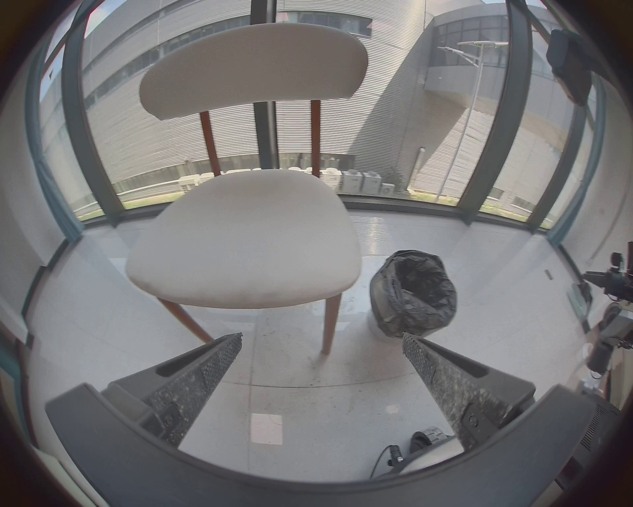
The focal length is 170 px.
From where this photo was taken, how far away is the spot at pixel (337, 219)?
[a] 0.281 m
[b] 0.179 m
[a]
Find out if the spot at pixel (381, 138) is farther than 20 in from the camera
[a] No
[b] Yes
[b]
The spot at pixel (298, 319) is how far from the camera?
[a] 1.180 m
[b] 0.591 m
[b]
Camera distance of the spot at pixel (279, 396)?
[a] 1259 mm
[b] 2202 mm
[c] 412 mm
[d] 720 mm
[c]
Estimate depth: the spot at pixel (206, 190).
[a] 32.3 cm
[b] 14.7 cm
[a]
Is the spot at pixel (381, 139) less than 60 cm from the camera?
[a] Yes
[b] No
[b]
